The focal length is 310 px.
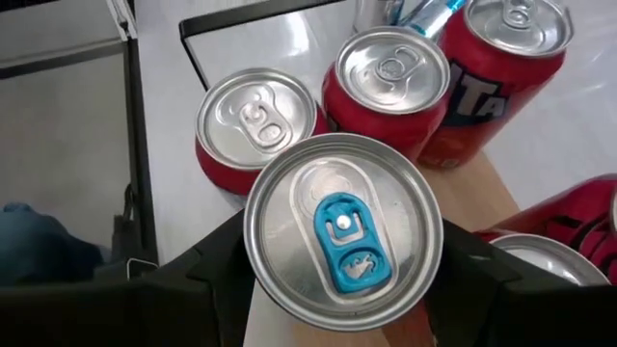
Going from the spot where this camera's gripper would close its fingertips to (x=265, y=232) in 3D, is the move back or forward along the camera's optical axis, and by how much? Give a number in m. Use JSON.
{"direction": "back", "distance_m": 0.025}

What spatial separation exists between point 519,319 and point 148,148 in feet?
1.118

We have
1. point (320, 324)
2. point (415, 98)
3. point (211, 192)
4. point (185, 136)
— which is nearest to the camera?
point (320, 324)

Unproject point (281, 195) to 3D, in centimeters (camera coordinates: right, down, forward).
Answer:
(-0.7, 0.6, 8.7)

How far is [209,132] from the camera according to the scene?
141 mm

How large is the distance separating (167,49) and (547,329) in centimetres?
43.3

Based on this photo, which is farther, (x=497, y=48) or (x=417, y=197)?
(x=497, y=48)

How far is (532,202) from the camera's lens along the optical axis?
0.960 ft

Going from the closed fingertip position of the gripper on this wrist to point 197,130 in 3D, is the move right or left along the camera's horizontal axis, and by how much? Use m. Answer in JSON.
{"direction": "left", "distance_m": 0.059}

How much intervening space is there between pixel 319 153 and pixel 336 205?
16 millimetres

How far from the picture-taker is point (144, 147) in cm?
32.7

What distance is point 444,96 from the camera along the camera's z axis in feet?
0.486

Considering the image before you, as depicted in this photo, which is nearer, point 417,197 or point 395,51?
point 417,197

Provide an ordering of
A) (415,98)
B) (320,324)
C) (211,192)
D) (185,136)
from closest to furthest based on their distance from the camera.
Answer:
(320,324)
(415,98)
(211,192)
(185,136)

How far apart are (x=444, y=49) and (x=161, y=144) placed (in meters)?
0.280

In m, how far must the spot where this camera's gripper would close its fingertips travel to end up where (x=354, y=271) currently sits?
0.030

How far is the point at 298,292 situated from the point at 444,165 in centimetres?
21.0

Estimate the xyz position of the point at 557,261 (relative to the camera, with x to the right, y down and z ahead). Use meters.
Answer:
(0.090, 0.032, 0.111)

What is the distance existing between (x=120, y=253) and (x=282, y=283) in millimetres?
217

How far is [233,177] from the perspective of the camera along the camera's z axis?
138 mm

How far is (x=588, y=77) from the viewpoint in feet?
1.148

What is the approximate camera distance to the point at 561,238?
0.447 ft

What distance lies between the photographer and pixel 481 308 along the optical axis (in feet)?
0.235

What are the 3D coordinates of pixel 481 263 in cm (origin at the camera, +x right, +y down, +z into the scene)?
(4.0, 2.1, 7.1)

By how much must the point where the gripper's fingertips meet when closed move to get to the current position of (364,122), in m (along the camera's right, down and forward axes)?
(0.017, -0.042, 0.038)

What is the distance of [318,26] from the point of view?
1.294 ft

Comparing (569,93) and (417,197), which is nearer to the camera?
(417,197)
